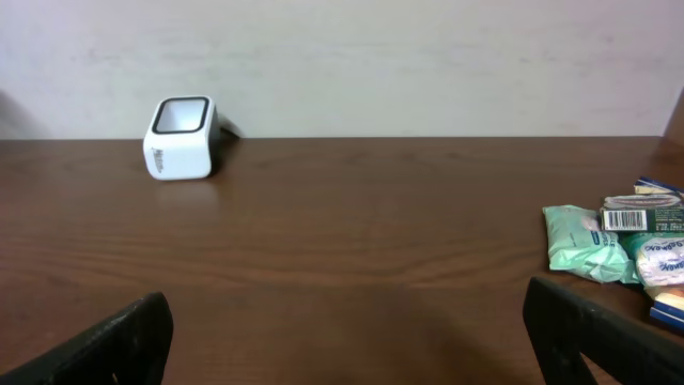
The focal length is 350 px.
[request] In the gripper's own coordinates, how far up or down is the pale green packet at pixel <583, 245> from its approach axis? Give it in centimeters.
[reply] down 10.8 centimeters
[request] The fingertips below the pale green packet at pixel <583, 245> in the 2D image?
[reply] yes
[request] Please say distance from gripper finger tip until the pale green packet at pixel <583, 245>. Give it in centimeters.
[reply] approximately 32.0 centimeters
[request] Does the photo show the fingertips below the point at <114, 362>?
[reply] no
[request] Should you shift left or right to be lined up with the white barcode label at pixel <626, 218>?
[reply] right
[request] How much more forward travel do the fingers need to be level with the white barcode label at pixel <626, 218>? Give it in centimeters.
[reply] approximately 21.6 centimeters
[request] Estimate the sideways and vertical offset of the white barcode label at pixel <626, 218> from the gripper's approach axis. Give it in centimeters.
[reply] right 27.2 centimeters and down 8.8 centimeters
